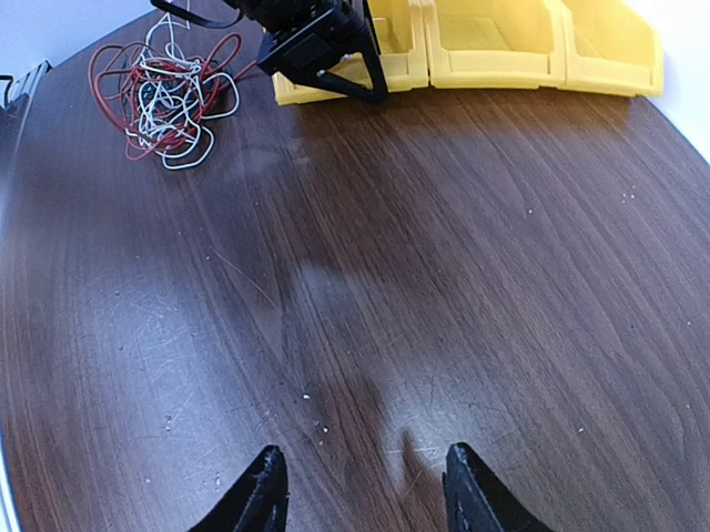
**lateral/vertical alignment correction for the yellow divided tray @ (486, 55)
Roughly is fine.**
Right: 101 millimetres; up: 137 millimetres.

**How far must the end effector move forward until its tips are level with the yellow divided tray @ (486, 55)? Roughly is fine.**
About 249 millimetres.

